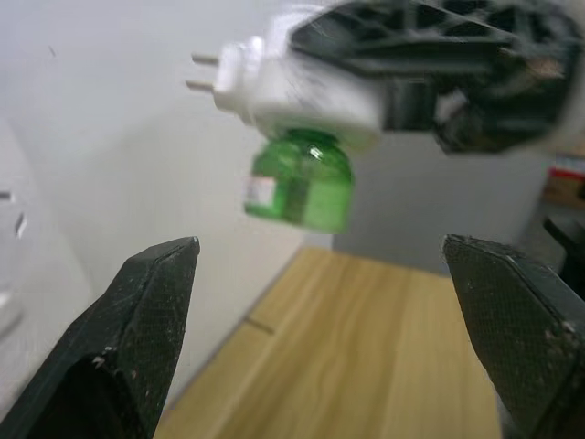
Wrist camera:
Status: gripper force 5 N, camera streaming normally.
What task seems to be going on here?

A plug-in liquid vaporizer is being moved, probably to plug it into a wall socket.

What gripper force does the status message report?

5 N

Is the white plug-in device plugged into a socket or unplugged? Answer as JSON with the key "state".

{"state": "unplugged"}

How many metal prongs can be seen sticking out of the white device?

two prongs

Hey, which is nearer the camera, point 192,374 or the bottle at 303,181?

The bottle at 303,181

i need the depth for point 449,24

0.099 m

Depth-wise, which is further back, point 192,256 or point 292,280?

Point 292,280

